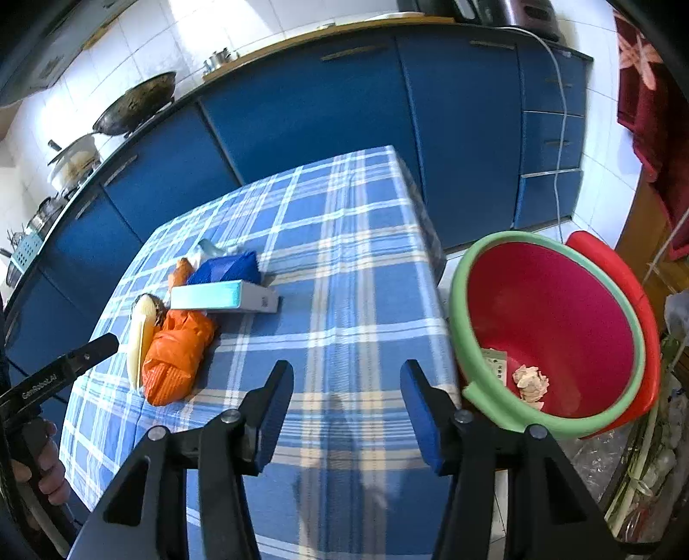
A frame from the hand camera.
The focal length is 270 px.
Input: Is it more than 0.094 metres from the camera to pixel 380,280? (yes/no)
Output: Yes.
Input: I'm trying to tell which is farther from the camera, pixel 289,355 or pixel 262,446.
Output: pixel 289,355
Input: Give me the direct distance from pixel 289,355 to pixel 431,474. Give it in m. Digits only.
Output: 0.125
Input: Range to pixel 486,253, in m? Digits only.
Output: 0.264
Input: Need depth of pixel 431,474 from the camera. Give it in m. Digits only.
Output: 0.113
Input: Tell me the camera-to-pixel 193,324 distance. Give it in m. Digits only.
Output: 0.193
